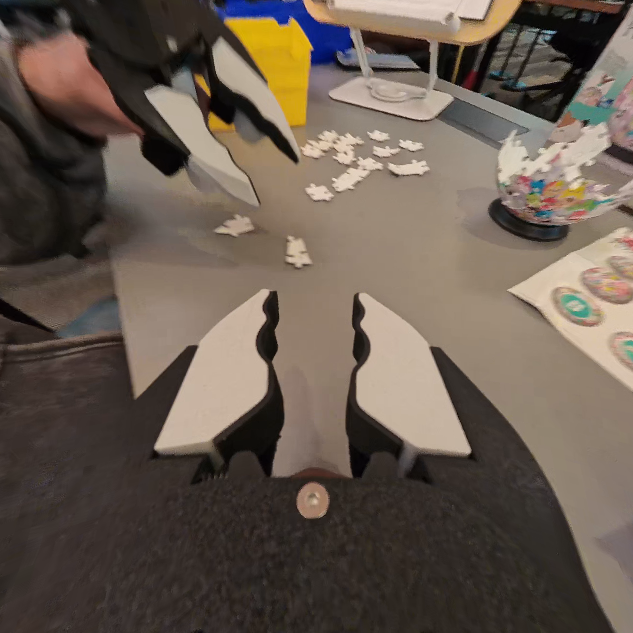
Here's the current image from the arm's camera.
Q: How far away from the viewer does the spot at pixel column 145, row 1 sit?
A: 16.5 centimetres
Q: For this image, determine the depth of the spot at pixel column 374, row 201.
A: 34.7 centimetres
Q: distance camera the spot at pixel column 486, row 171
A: 39.5 centimetres
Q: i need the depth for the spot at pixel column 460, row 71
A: 125.1 centimetres
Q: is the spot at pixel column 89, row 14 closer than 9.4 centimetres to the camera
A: no
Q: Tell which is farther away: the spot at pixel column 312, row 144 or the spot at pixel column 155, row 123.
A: the spot at pixel column 312, row 144
